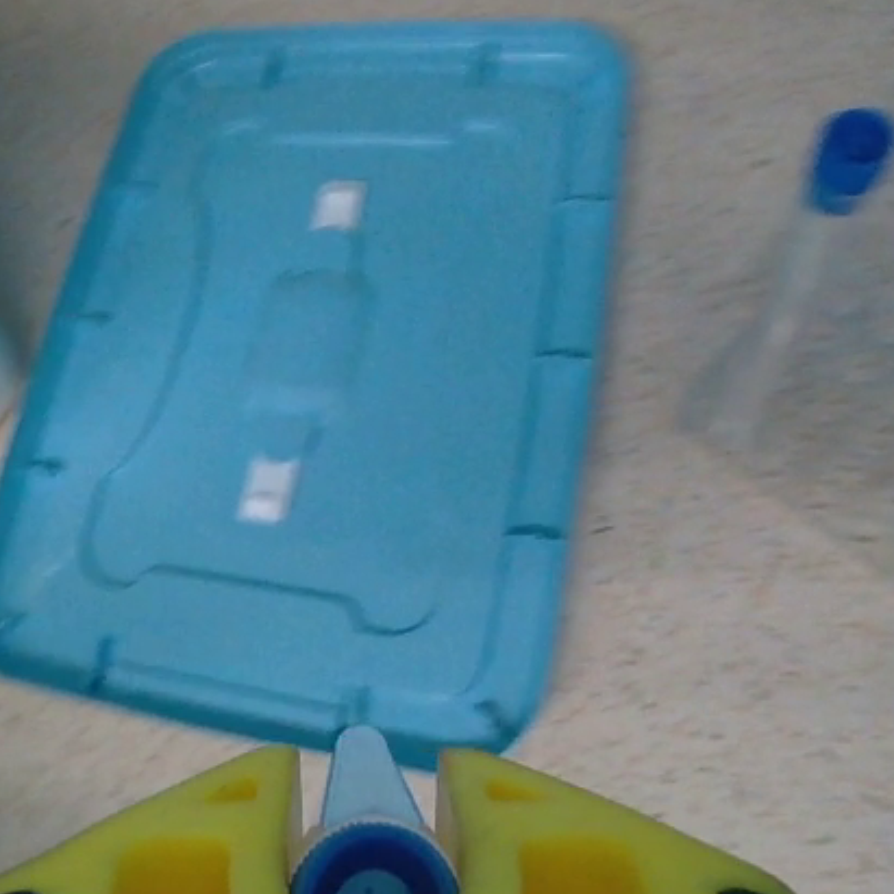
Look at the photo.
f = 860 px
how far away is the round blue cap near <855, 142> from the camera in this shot Approximately 175 mm.
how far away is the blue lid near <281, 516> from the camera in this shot Approximately 349 mm.
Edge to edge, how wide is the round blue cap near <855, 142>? Approximately 14 mm.
